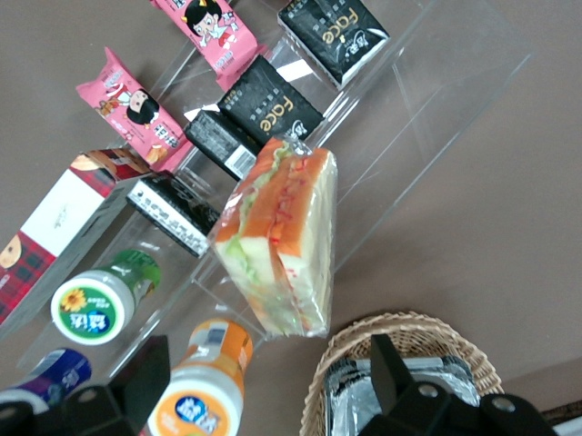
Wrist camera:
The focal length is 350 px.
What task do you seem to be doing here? You seem to be moving packaged goods between the clear plastic rack and the wicker basket.
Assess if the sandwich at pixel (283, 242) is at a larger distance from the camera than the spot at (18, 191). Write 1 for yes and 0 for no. 0
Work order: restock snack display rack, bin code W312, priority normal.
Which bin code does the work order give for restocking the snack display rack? The work order gives bin code W312.
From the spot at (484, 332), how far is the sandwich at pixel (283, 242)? 39.9 cm.
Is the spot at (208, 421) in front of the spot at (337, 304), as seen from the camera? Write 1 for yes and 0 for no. 1
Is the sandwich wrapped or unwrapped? The sandwich is wrapped in clear plastic.
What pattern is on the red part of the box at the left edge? Plaid
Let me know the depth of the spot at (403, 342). 41.2 cm.
